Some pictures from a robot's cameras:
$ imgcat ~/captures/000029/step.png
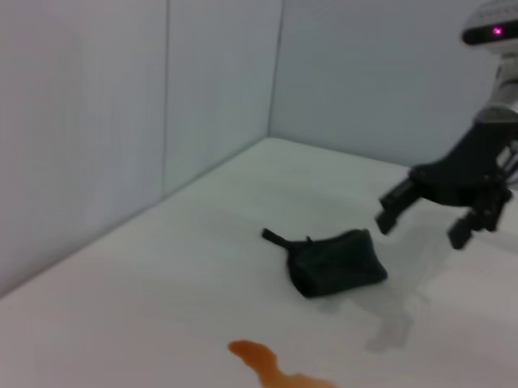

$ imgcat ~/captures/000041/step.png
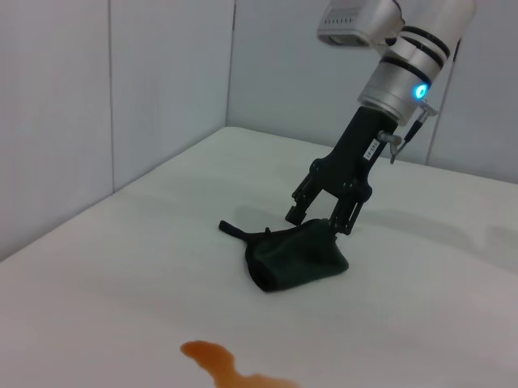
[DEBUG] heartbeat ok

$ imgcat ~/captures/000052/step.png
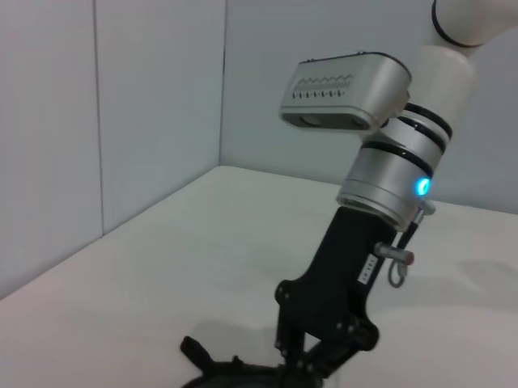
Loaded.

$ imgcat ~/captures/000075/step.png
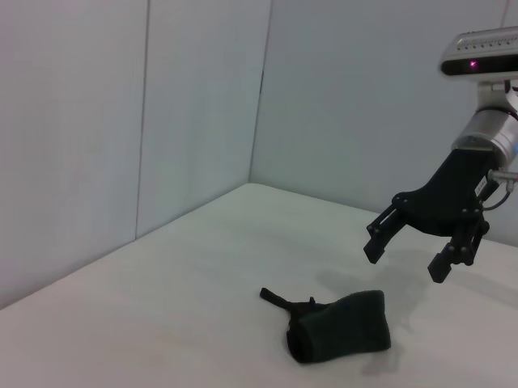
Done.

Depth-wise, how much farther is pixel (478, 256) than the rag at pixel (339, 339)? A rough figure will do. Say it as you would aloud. twenty-nine centimetres
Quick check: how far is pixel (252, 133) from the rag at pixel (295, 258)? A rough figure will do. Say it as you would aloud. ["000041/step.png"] forty-seven centimetres
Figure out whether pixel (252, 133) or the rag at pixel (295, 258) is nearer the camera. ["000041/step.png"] the rag at pixel (295, 258)
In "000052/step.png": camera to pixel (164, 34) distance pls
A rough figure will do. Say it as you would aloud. seventy-one centimetres
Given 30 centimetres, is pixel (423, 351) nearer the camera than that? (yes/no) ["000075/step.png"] no
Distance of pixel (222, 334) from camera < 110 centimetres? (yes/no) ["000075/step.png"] yes
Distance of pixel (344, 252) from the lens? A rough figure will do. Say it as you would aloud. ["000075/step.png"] seventy-five centimetres
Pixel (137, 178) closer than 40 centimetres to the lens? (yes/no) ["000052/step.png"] no
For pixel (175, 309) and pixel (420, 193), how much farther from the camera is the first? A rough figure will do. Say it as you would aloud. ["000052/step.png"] sixteen centimetres
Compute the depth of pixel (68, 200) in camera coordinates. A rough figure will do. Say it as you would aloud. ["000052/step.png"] fifty-eight centimetres
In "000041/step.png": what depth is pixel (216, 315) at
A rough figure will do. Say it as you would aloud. forty-seven centimetres
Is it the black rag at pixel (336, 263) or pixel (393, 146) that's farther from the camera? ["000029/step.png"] pixel (393, 146)
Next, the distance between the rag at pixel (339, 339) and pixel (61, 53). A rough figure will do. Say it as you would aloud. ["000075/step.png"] forty centimetres
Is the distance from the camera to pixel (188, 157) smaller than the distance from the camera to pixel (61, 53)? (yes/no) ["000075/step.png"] no
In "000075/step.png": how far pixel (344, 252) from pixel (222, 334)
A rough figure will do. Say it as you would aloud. thirty centimetres
